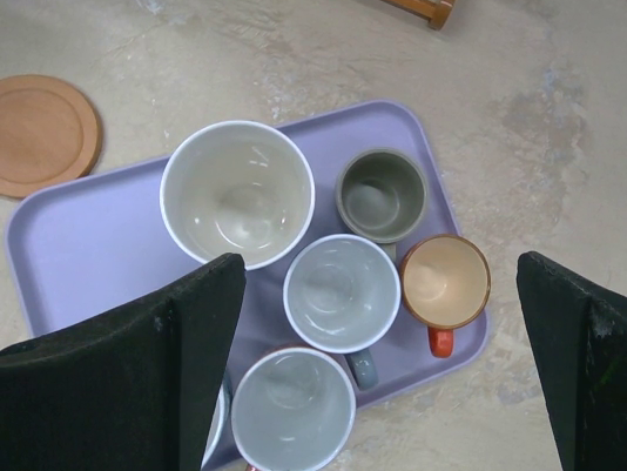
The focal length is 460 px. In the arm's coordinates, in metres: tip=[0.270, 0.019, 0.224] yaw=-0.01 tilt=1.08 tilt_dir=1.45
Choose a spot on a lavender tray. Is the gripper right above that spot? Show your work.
Lavender tray: at (89, 246)
Where the gripper would land: (331, 279)
Gap right in the image ~ -0.169 m
Gap up in the image ~ 0.023 m
Image right, in the arm's axes = (cos(yaw), sin(yaw)) = (cos(-0.01), sin(-0.01)) = (1.000, -0.010)
Image up, in the arm's axes = (-sin(yaw), cos(yaw)) = (0.010, 1.000)
Move = gap right * image right + gap up * image up = -0.169 * (1.000, -0.010) + 0.023 * (0.010, 1.000) = (-0.169, 0.025) m
Target = tip + move = (0.270, 0.019) + (-0.169, 0.025) = (0.101, 0.044) m
Length of the move = sqrt((-0.169)**2 + 0.025**2) = 0.171 m
Lined up (within 0.02 m)? 0.171 >= 0.02, so no
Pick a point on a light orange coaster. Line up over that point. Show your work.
Light orange coaster: at (51, 129)
Where the gripper would land: (331, 279)
Gap right in the image ~ -0.201 m
Gap up in the image ~ 0.106 m
Image right, in the arm's axes = (cos(yaw), sin(yaw)) = (cos(-0.01), sin(-0.01)) = (1.000, -0.010)
Image up, in the arm's axes = (-sin(yaw), cos(yaw)) = (0.010, 1.000)
Move = gap right * image right + gap up * image up = -0.201 * (1.000, -0.010) + 0.106 * (0.010, 1.000) = (-0.200, 0.108) m
Target = tip + move = (0.270, 0.019) + (-0.200, 0.108) = (0.070, 0.127) m
Length of the move = sqrt((-0.200)**2 + 0.108**2) = 0.227 m
Already lined up (within 0.02 m)? 0.227 >= 0.02, so no
